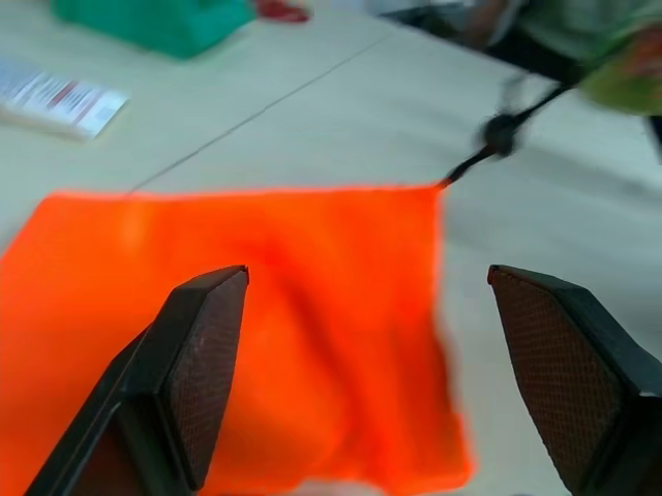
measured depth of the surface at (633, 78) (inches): 5.8
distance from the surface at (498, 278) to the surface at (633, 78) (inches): 4.4
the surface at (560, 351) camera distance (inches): 2.8
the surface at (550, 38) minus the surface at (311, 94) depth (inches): 19.2
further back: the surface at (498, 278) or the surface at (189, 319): surface at (498, 278)
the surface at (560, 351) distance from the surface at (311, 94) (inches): 15.3
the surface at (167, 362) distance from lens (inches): 2.4
